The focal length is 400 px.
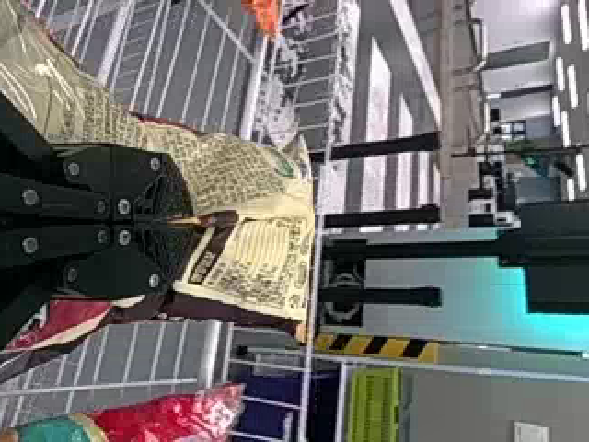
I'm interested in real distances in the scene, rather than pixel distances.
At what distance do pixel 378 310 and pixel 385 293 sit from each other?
0.615m

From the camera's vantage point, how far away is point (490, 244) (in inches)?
43.61

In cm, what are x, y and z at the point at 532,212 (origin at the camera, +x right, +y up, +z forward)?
(71.5, 2.5, 113.7)

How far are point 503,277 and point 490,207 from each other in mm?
7636

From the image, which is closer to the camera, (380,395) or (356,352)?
(380,395)

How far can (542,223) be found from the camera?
1.099 metres

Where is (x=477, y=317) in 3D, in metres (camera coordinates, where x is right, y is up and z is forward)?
(0.841, -0.444, 1.765)

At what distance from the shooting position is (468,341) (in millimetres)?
1757

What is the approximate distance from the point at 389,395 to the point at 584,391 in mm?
766

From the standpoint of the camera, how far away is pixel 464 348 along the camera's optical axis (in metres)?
1.775

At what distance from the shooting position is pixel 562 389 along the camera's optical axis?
59.37 inches

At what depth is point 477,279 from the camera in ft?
5.951

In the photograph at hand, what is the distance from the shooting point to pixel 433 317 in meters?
1.867

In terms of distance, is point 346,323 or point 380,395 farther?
point 346,323

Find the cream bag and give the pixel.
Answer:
(225,170)

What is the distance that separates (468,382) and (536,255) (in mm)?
911

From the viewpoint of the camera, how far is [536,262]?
3.435 ft

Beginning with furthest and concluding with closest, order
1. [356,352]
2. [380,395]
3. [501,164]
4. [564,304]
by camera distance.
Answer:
1. [501,164]
2. [356,352]
3. [380,395]
4. [564,304]
